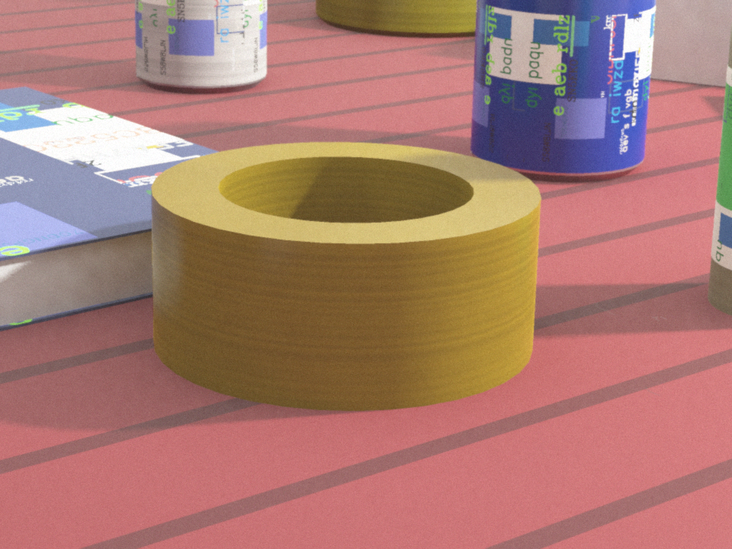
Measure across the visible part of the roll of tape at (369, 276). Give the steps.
Real size ≈ 11.2 cm
Edge pixels: (152, 276), (536, 276)
Size in the image = 536 - 152 = 384 px
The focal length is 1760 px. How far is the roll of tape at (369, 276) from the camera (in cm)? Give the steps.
Depth = focal length · real size / size in the image = 1760 · 11.2 / 384 = 51.3 cm
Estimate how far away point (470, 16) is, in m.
1.036
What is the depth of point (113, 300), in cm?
56.6
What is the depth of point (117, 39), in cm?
101.1
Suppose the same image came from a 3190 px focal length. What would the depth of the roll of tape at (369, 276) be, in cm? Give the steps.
Depth = focal length · real size / size in the image = 3190 · 11.2 / 384 = 93.0 cm
